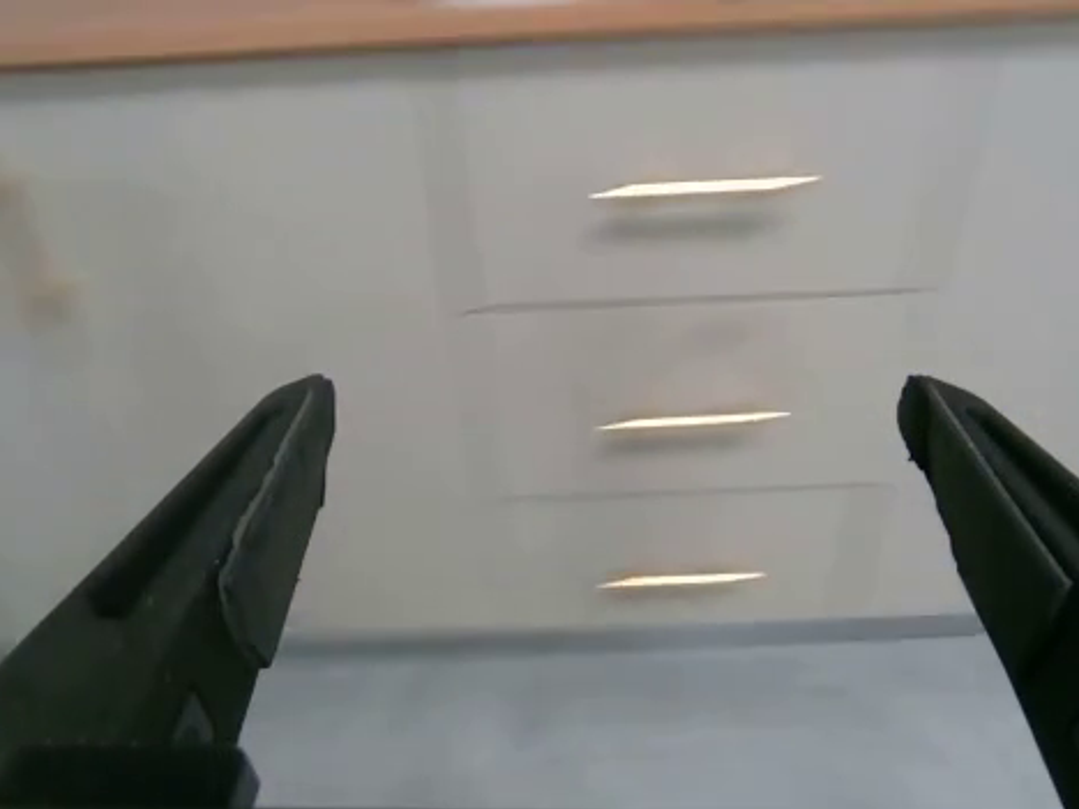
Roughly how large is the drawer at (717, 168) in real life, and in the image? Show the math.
Real span ≈ 38.3 cm
Edges: (467, 178), (967, 159)
Span in the image = √((967 − 467)² + (178 − 159)²) = 500 px
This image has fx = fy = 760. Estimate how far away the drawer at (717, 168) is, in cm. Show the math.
Depth = focal length × real span / span in the image = 760 × 38.3 / 500 = 58.2 cm
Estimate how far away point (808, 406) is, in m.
0.70
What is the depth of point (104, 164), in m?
0.58
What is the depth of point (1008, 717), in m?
0.87
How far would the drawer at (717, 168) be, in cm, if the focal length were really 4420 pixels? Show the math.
Depth = focal length × real span / span in the image = 4420 × 38.3 / 500 = 338.6 cm
